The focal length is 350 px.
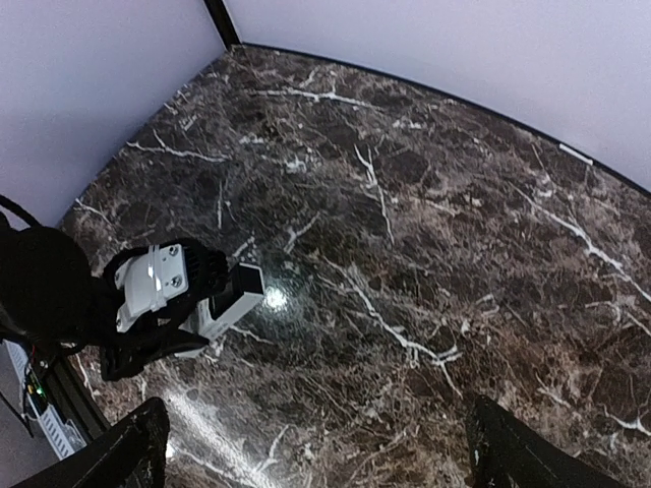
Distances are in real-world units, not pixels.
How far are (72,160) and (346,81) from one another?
0.58m

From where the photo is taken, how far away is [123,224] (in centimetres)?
53.3

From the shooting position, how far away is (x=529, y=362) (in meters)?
0.32

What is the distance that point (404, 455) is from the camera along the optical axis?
0.31 metres

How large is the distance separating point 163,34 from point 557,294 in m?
0.87

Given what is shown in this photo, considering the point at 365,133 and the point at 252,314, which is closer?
the point at 252,314

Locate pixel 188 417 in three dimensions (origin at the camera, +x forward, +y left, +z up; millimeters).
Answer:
(367, 154, -209)

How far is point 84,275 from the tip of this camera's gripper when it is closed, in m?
0.14

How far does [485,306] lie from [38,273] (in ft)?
1.32

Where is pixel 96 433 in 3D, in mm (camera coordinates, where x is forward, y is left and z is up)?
(372, 308, -265)

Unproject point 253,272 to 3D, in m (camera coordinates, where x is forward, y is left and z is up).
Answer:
(0.285, 0.051, -0.023)

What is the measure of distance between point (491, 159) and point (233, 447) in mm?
502

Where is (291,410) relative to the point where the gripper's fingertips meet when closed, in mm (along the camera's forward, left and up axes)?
(259, 27, -129)

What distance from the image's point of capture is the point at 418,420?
32.0 centimetres

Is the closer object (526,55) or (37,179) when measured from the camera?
(526,55)

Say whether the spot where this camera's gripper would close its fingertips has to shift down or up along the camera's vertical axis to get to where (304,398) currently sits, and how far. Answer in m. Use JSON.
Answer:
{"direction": "down", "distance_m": 0.115}

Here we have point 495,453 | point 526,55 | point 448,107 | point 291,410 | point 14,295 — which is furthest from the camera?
point 448,107

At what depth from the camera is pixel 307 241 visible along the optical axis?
0.44 meters

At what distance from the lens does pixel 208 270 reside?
23.1 cm

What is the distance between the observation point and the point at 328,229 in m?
0.45

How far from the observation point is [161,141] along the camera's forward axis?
612 millimetres

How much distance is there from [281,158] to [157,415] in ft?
1.54

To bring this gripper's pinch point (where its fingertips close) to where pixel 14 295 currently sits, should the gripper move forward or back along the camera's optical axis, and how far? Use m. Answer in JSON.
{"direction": "forward", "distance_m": 0.028}

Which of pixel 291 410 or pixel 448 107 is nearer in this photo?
pixel 291 410

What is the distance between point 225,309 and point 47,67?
0.61 m

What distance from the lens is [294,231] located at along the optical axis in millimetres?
455

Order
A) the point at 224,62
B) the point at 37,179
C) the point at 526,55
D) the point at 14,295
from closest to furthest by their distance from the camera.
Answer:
1. the point at 14,295
2. the point at 526,55
3. the point at 37,179
4. the point at 224,62
